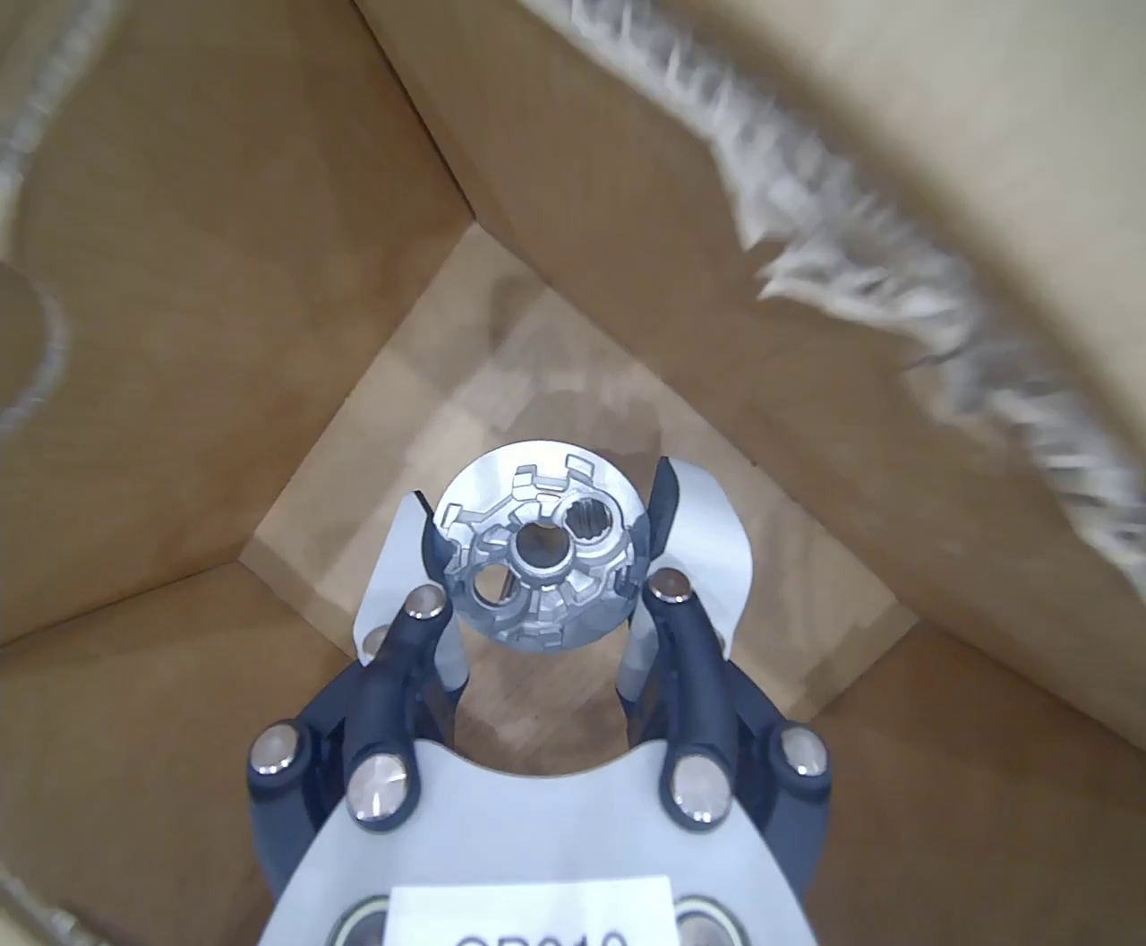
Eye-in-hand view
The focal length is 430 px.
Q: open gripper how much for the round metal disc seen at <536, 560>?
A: To grasp the round metal disc seen at <536, 560>, the gripper must open about 4.8 centimetres.
